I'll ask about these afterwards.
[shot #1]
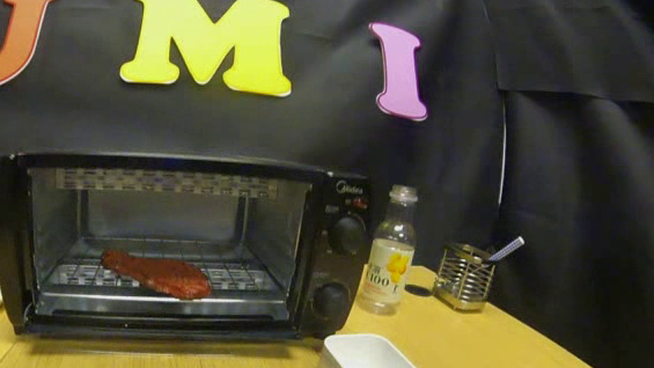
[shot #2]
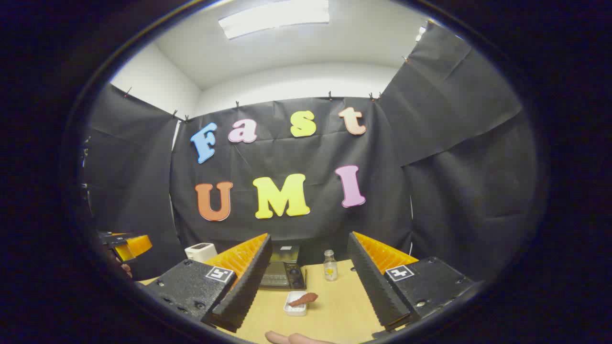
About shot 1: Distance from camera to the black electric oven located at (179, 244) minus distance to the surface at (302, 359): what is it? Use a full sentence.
The difference in camera distance, the black electric oven located at (179, 244) minus the surface at (302, 359), is 15.6cm.

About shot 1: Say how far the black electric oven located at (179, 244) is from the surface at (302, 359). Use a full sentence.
In the real scene, the black electric oven located at (179, 244) and the surface at (302, 359) are separated by 25.9cm, point to point.

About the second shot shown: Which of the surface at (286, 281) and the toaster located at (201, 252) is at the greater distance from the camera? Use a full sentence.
Of the surface at (286, 281) and the toaster located at (201, 252), the more remote from the camera is the toaster located at (201, 252).

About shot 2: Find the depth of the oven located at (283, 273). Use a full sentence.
The camera sees the oven located at (283, 273) at a depth of 47.0cm.

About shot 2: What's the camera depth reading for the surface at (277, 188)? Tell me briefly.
The depth at the surface at (277, 188) is 92.7cm.

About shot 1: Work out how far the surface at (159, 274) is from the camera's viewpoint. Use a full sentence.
The distance between the lens and the surface at (159, 274) is 30.4cm.

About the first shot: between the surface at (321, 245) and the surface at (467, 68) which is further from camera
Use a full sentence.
In terms of distance to the camera, between the surface at (321, 245) and the surface at (467, 68) the larger belongs to the surface at (467, 68).

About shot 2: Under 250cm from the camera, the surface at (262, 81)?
yes

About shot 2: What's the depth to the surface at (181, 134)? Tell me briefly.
From the lens, the surface at (181, 134) is about 85.2cm away.

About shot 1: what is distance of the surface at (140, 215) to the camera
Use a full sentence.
The surface at (140, 215) has a depth from the camera of 45.3cm.

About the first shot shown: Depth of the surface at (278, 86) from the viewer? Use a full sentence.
By my estimate, the surface at (278, 86) is 71.1cm from the camera.

